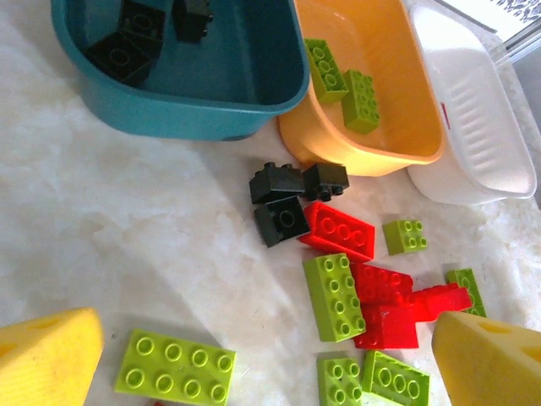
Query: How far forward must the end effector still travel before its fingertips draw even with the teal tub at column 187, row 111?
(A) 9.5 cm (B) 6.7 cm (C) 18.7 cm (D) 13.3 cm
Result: (D)
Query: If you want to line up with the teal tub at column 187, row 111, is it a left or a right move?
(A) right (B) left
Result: (B)
